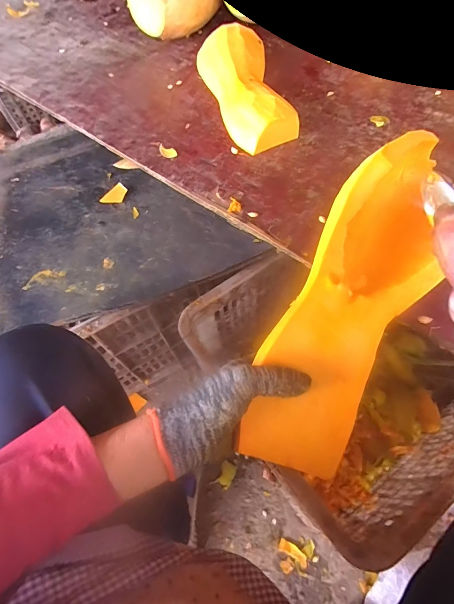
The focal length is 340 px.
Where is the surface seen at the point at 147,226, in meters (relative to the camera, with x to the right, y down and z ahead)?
(-0.124, -0.117, 0.526)

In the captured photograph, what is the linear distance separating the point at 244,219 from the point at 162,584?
0.384 meters

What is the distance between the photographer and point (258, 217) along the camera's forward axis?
0.436 meters

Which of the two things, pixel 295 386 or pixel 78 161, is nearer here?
pixel 295 386

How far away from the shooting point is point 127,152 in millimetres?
529

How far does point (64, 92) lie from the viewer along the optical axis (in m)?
0.632

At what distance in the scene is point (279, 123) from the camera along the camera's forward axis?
1.593 ft

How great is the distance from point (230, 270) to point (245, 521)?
44.2 centimetres

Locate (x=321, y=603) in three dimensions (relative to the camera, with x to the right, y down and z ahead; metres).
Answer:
(0.150, 0.477, 0.533)

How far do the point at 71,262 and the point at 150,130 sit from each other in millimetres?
252

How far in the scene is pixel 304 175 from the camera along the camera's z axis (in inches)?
18.58

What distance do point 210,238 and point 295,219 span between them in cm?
13.1

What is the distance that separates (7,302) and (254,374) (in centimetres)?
38.8

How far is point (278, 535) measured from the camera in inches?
22.64

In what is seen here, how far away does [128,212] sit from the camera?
0.542 m

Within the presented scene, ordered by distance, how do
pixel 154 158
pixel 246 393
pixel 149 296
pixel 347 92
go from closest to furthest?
1. pixel 246 393
2. pixel 149 296
3. pixel 154 158
4. pixel 347 92

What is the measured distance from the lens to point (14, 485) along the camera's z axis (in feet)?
0.779

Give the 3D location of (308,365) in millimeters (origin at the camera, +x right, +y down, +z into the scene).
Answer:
(72, 56, 297)

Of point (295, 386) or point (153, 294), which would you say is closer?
point (295, 386)

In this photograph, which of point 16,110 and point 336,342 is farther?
point 16,110

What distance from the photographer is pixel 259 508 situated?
23.58 inches

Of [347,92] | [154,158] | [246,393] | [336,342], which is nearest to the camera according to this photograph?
[246,393]

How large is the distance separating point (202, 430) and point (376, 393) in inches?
18.41
